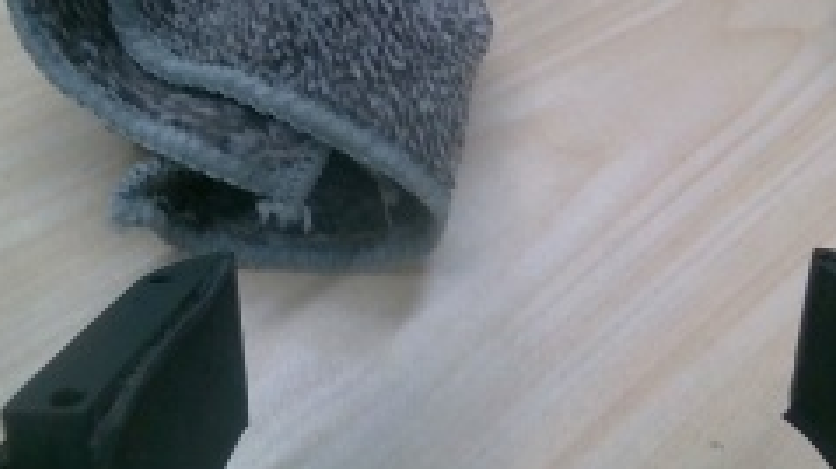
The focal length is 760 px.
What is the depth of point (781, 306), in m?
0.179
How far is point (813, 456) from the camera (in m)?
0.164
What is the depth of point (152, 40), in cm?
14.7
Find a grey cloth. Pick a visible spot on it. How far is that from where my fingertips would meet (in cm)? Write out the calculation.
Where the fingertips would meet: at (509, 299), depth ≈ 11.4 cm
Grey cloth: at (246, 8), depth ≈ 14.1 cm
Ahead = object depth - fingertip depth = 14.1 - 11.4 = 2.7 cm
Right of the fingertips ≈ -4.7 cm
Down from the fingertips ≈ -5.2 cm
Distance = sqrt(ahead^2 + right^2 + down^2) = sqrt(2.7^2 + (-4.7)^2 + (-5.2)^2) = 7.5 cm
